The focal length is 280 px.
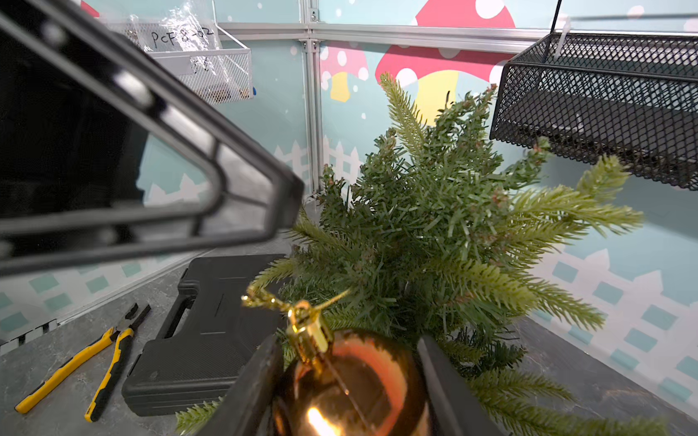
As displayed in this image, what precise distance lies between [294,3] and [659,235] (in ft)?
2.610

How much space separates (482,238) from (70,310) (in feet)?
2.591

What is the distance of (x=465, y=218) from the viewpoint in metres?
0.138

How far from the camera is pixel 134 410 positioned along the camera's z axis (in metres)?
0.380

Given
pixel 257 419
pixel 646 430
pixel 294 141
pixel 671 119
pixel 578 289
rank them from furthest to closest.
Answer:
pixel 294 141 > pixel 578 289 > pixel 671 119 > pixel 646 430 > pixel 257 419

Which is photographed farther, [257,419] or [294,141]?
[294,141]

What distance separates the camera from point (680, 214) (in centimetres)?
36.3

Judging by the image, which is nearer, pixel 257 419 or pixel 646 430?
pixel 257 419

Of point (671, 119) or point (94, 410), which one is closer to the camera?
point (671, 119)

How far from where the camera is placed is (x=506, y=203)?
12.0 cm

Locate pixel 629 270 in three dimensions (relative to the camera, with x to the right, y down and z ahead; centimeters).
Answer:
(42.9, 7.5, 42.4)

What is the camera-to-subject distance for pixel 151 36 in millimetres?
438

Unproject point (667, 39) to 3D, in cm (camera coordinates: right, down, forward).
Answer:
(34.8, -18.1, 28.7)

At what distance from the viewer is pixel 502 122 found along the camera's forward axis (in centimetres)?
31.1

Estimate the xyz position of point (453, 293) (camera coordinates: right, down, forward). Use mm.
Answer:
(69, 46, 184)

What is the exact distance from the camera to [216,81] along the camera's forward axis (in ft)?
1.499

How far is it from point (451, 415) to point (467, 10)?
0.555m

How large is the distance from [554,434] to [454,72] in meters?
0.499

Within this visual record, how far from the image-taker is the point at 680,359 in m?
0.420

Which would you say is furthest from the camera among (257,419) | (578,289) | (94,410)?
(578,289)

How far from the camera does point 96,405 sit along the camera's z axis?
0.397 m

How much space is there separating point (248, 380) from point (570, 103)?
0.335 metres

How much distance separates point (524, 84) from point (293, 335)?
1.061 ft
